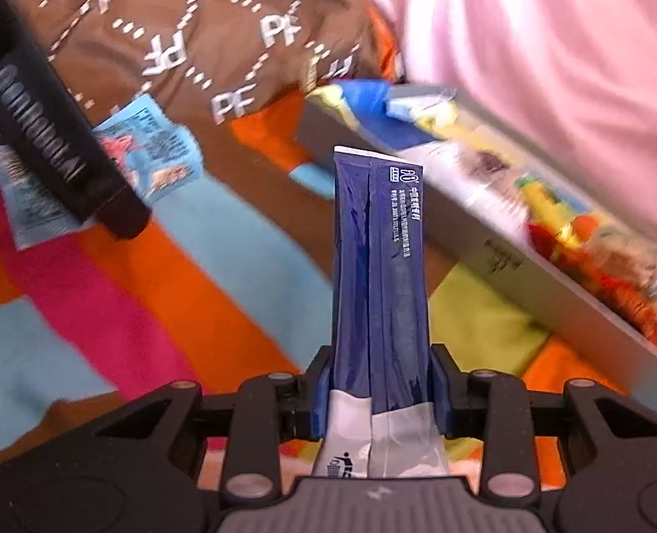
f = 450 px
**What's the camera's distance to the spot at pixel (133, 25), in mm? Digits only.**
251

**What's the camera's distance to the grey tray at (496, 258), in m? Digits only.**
0.240

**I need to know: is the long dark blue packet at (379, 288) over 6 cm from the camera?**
yes

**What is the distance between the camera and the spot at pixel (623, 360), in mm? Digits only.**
209

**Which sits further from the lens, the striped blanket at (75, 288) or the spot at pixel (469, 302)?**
spot at pixel (469, 302)

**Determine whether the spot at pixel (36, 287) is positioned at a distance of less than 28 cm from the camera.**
yes

